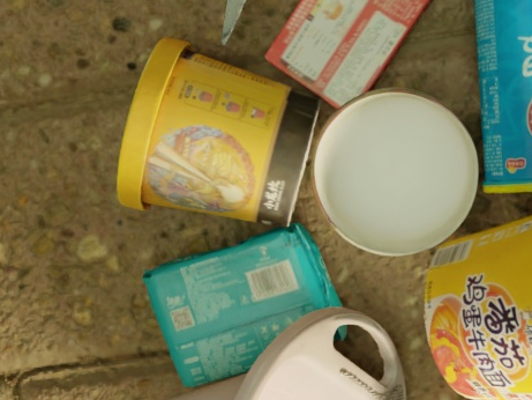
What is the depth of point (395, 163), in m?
0.705
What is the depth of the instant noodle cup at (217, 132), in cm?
72.3
